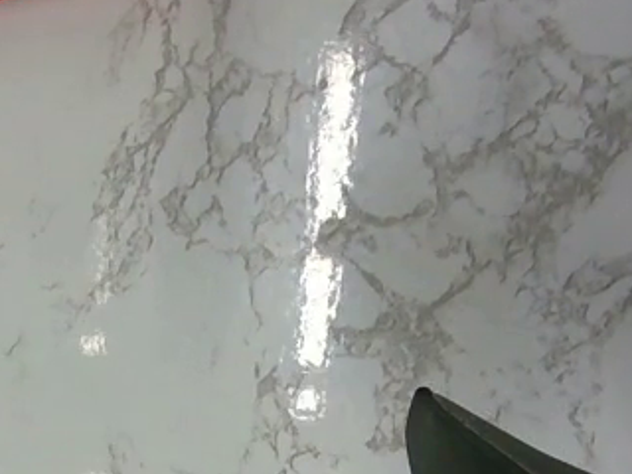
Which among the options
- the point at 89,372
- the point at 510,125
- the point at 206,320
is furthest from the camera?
the point at 89,372

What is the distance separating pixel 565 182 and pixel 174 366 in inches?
4.82

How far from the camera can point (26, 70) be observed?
23.6 cm

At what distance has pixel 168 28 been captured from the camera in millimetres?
215

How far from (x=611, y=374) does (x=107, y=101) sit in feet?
0.503

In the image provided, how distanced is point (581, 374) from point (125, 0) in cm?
15.5

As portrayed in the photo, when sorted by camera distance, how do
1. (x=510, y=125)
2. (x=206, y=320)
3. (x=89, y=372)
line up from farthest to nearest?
(x=89, y=372), (x=206, y=320), (x=510, y=125)

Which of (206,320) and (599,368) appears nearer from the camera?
(599,368)

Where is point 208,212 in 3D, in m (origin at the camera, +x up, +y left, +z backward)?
(0.007, 0.031, -0.221)

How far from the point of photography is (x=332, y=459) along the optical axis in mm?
220

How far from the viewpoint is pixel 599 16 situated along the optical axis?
176mm

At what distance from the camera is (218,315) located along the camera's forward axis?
22.6cm

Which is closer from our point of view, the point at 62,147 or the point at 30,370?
the point at 62,147

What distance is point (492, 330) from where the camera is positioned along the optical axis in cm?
19.6

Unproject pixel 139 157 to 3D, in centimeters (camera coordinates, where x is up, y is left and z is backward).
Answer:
(2.4, 5.2, -22.6)

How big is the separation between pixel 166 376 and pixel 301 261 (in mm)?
61

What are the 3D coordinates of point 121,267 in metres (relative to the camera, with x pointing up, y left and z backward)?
(-0.009, 0.061, -0.236)

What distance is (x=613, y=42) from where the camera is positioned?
0.578 feet

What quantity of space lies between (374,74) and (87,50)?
0.088 m

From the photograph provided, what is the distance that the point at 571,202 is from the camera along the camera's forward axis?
18.4cm

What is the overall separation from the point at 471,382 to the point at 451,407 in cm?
6.8

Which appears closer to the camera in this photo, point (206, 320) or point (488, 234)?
point (488, 234)

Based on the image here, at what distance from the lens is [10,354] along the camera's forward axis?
262mm
